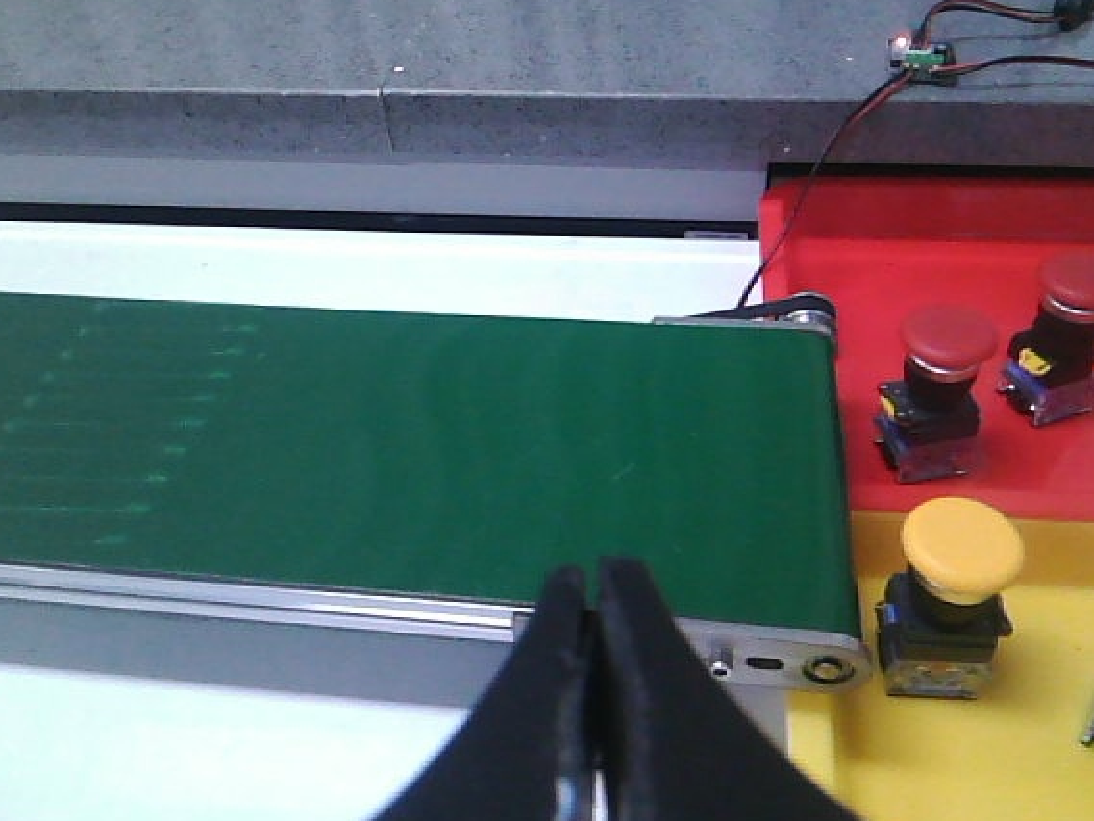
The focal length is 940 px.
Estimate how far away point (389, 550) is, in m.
0.334
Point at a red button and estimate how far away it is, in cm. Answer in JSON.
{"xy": [944, 335], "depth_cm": 39.1}
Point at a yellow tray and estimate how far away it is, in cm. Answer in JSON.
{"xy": [969, 781], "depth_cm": 33.1}
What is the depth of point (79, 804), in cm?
34.3
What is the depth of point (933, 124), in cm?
51.5
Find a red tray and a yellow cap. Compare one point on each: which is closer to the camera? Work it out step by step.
Red tray: pixel (885, 247), depth ≈ 57.0 cm
Yellow cap: pixel (962, 545), depth ≈ 31.2 cm
Depths: 31.2 < 57.0
Answer: yellow cap
